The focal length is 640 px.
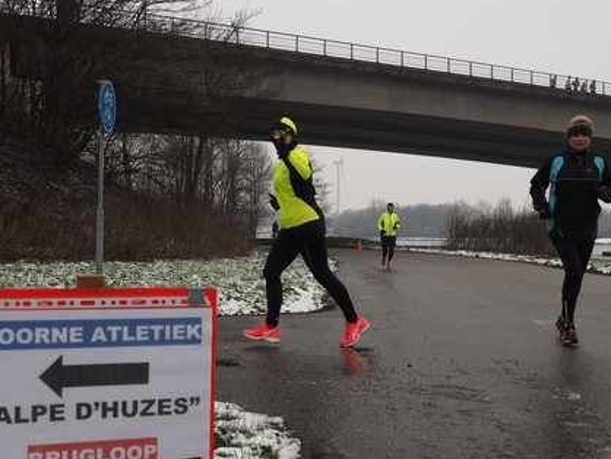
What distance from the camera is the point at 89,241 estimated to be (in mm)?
16029

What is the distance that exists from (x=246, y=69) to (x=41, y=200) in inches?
459

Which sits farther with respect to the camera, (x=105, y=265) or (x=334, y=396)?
(x=105, y=265)

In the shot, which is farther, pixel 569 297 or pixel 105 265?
pixel 105 265

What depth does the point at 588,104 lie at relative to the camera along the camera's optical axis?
119 feet

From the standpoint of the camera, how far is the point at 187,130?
81.9ft

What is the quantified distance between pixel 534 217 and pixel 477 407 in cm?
3588

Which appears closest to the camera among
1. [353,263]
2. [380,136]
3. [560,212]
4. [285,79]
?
[560,212]

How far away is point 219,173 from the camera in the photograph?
53.7 metres

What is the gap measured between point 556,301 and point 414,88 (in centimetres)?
2471

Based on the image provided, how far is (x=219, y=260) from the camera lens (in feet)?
63.9

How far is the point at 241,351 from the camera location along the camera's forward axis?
19.5ft

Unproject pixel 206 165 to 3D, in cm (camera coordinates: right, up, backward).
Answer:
(-454, 292, -3000)

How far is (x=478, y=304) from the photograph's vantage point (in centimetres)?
980

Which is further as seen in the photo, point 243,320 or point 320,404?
point 243,320

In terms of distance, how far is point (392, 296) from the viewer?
11123 millimetres

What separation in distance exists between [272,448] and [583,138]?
4.50 meters

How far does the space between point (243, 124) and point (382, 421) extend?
30.5 metres

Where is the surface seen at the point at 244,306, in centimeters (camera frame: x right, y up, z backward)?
(-84, -107, -891)

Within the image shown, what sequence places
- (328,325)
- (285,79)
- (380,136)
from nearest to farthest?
1. (328,325)
2. (285,79)
3. (380,136)

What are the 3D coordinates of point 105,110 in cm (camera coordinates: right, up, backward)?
(-284, 169, -936)

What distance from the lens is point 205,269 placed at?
47.8 ft

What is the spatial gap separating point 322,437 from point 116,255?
1416 centimetres
